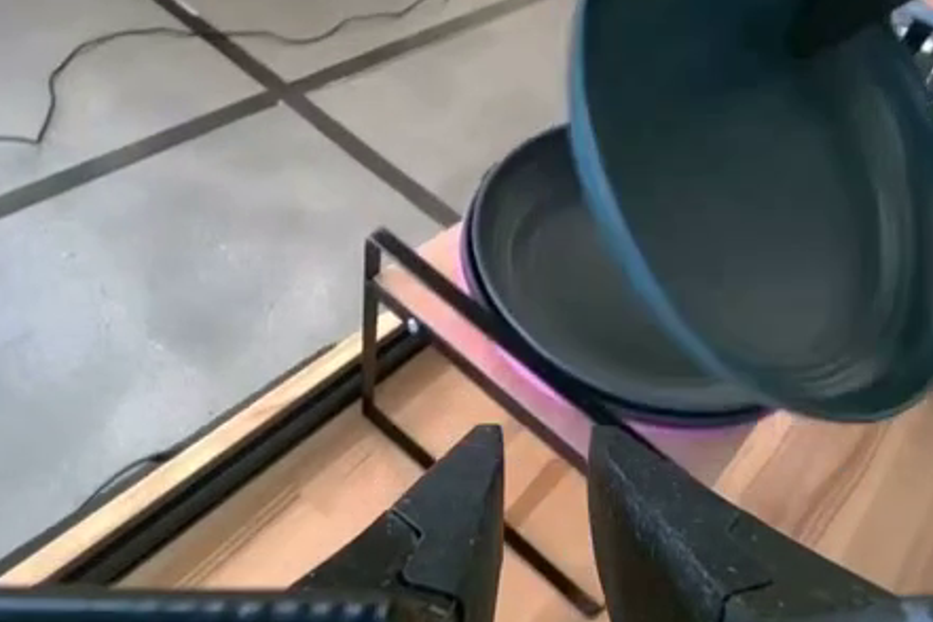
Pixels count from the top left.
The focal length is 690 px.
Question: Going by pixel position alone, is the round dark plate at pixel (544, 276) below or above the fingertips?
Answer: Above.

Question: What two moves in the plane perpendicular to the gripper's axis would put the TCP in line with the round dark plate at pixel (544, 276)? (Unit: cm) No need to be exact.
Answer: 2 centimetres right; 3 centimetres down.

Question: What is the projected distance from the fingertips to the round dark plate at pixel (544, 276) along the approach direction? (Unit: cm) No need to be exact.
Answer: 24 centimetres.

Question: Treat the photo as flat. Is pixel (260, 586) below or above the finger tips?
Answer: Below.

